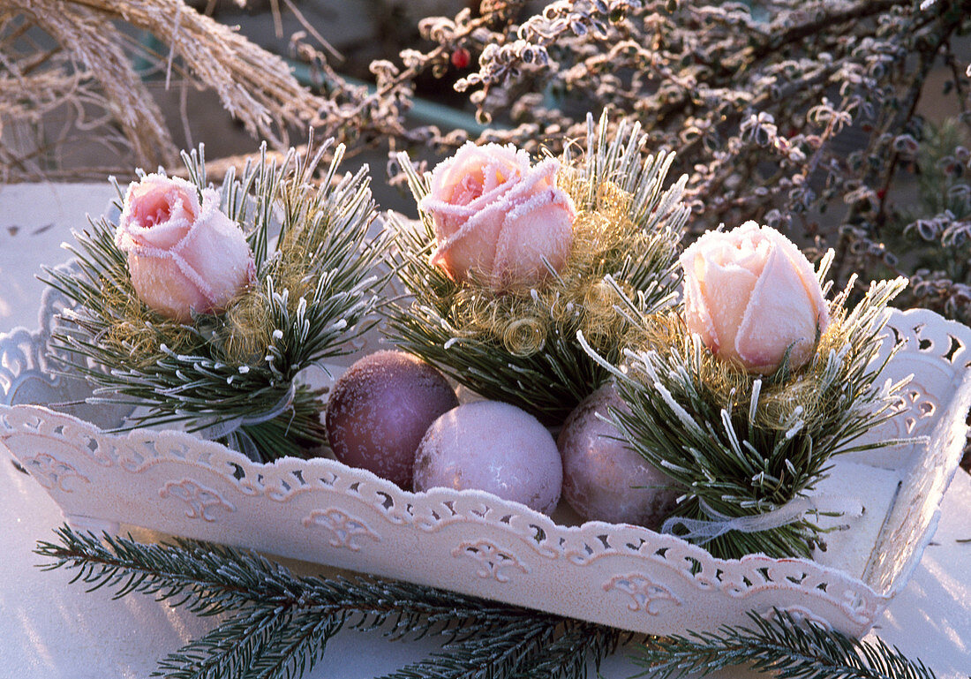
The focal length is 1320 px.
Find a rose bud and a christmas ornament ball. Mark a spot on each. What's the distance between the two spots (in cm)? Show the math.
Rose bud: pixel (753, 298), depth ≈ 50.7 cm
Christmas ornament ball: pixel (491, 456), depth ≈ 54.6 cm
Offset across the image ≈ 11.9 cm
Depth offset = 54.6 - 50.7 = 3.9 cm
Straight-line distance = √(offset across the image² + depth offset²) = √(11.9² + 3.9²) = 12.5 cm
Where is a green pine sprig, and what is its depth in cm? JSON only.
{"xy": [233, 342], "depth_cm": 56.3}
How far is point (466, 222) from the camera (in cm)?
56.0
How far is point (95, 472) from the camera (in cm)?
56.8
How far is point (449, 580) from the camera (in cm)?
54.8
